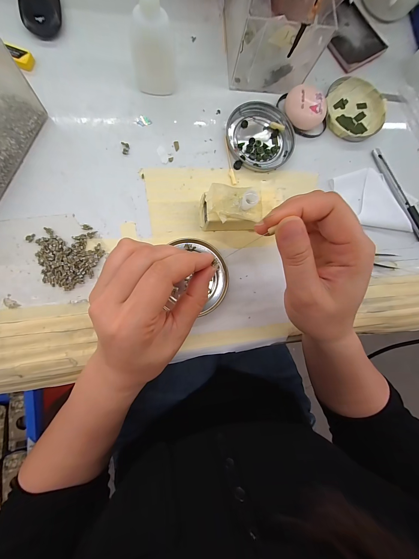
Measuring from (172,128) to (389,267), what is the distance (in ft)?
0.99

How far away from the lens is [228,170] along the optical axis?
0.850ft

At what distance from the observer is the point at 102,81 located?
249 mm

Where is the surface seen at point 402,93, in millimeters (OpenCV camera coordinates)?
(254, -245, 303)

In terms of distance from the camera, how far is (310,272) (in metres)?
0.15

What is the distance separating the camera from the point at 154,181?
24.7 centimetres

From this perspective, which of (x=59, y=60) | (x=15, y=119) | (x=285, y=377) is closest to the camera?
(x=15, y=119)

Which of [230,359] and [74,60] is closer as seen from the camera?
[74,60]

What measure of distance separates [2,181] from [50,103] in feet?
0.32

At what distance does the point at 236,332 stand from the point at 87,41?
13.92 inches

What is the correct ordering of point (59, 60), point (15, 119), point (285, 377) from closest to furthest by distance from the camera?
point (15, 119) → point (59, 60) → point (285, 377)

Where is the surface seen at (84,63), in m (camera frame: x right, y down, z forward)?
(-0.135, -0.232, 0.248)

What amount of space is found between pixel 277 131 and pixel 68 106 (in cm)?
22.9

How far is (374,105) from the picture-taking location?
29.1 cm

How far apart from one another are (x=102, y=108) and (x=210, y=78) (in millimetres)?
129

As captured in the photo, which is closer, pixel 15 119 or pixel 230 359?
pixel 15 119

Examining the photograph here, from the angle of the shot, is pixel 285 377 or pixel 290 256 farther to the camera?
pixel 285 377

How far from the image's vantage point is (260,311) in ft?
0.82

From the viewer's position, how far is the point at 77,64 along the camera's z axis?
24.7cm

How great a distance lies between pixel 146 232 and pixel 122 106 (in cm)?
14.1

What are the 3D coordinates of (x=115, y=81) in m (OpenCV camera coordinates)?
(-0.102, -0.214, 0.250)

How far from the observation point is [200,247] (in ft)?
0.81

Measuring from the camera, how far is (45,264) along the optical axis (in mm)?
221
